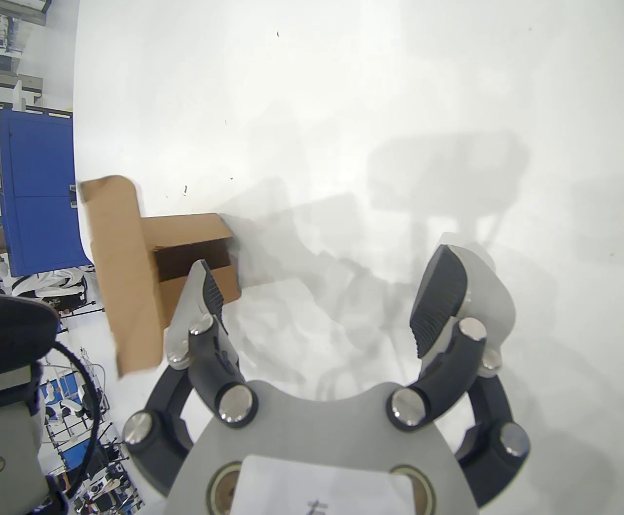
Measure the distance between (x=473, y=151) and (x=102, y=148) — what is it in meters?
0.529

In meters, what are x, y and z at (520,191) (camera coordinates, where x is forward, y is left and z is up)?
(0.103, -0.089, 0.025)

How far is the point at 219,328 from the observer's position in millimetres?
82

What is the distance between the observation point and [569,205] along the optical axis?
0.311 ft

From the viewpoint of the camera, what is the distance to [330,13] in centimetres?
13.6

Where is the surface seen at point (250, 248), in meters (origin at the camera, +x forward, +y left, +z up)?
(0.200, 0.059, 0.000)

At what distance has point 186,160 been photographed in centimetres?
23.5

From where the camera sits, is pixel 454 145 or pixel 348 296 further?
pixel 348 296

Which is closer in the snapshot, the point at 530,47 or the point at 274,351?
the point at 530,47

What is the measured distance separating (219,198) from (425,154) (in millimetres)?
175

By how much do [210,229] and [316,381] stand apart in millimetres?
146

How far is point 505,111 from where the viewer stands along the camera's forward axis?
3.99 inches

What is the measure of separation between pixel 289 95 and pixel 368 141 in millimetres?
70

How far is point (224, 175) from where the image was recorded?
20.7 centimetres

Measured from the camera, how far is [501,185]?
10.6 centimetres

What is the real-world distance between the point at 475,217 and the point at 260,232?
146 millimetres

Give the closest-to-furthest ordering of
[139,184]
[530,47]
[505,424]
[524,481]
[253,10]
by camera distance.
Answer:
[505,424] < [530,47] < [524,481] < [253,10] < [139,184]

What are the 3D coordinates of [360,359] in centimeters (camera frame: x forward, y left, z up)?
(15.8, -2.7, -7.5)

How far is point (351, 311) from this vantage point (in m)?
0.156

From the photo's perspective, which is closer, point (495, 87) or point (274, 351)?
point (495, 87)

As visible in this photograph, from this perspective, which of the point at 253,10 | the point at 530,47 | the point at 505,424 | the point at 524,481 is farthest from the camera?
the point at 253,10

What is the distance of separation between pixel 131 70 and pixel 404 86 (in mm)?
369

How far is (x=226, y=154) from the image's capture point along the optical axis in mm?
201
